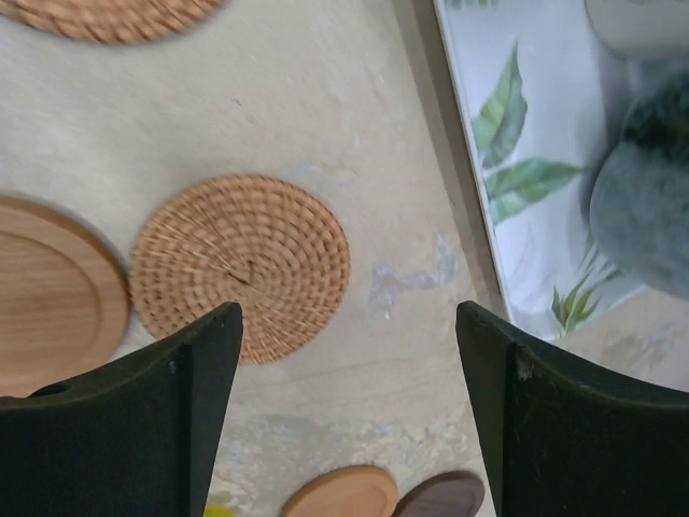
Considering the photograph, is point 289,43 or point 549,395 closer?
point 549,395

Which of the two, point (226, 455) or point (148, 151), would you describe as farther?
point (226, 455)

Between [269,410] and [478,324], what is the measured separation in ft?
0.53

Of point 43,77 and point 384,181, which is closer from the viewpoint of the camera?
point 43,77

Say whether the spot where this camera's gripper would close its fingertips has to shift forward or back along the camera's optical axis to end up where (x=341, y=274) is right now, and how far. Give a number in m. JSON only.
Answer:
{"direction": "forward", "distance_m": 0.062}

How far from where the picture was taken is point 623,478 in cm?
6.1

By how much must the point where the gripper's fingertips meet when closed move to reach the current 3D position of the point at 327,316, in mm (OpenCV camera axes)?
(-11, 11, 69)

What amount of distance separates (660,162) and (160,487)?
226mm

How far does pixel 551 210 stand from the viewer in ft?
0.79

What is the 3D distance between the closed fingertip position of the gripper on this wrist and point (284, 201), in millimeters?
61

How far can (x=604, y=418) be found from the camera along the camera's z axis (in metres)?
0.06

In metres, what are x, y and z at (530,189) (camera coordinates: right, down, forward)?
(0.096, -0.041, 0.227)

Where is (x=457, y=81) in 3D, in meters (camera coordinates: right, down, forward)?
(0.044, -0.077, 0.176)

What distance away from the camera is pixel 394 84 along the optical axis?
0.18 m

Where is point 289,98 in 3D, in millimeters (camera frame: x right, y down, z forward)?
(-25, -67, 170)

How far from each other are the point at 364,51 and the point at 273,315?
125mm

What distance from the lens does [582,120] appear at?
0.710 feet

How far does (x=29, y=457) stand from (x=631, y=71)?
0.891 feet

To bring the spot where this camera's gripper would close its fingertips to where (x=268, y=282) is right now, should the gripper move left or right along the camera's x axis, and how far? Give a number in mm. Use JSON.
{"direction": "left", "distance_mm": 38}

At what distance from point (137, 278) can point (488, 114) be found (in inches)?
6.84

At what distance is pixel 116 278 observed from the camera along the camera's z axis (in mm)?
173

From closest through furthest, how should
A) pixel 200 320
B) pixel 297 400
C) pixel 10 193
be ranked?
pixel 200 320 → pixel 10 193 → pixel 297 400

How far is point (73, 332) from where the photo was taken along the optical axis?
178 mm

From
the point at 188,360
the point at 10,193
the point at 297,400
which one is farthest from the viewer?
the point at 297,400

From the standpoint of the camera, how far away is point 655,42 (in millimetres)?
171

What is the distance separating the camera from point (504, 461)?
0.339ft

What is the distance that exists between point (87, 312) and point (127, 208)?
49 millimetres
